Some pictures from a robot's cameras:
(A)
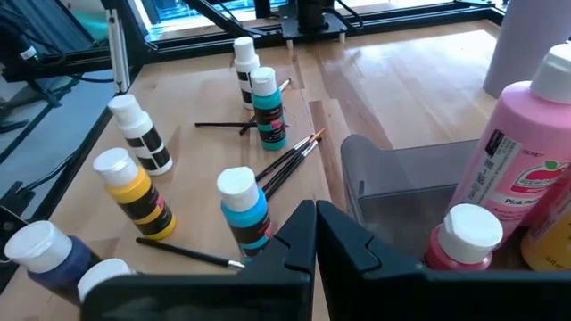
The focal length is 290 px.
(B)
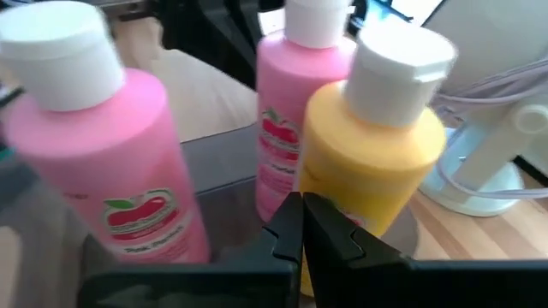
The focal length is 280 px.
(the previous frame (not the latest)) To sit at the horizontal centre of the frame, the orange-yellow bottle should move right.
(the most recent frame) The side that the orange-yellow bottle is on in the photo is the right.
